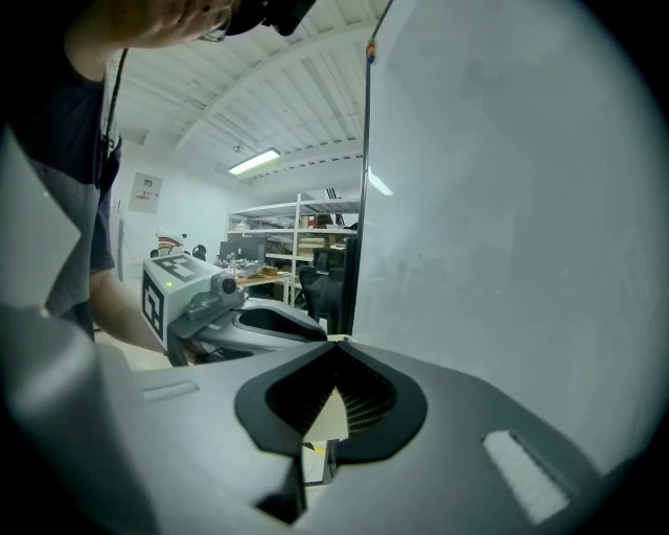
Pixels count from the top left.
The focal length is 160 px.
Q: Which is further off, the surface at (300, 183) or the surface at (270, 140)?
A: the surface at (300, 183)
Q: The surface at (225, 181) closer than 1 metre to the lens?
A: no
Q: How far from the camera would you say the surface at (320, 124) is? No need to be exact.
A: 1.7 metres
